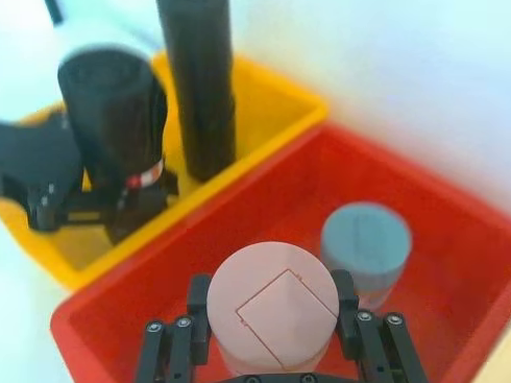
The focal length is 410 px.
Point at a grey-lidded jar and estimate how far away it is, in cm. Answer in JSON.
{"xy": [365, 242], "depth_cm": 23.0}
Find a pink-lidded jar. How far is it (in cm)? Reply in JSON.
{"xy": [271, 312], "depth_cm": 15.2}
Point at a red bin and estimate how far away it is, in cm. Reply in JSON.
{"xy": [461, 276], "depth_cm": 28.8}
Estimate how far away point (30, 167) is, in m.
0.233
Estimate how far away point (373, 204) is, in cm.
32.1
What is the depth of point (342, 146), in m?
0.317
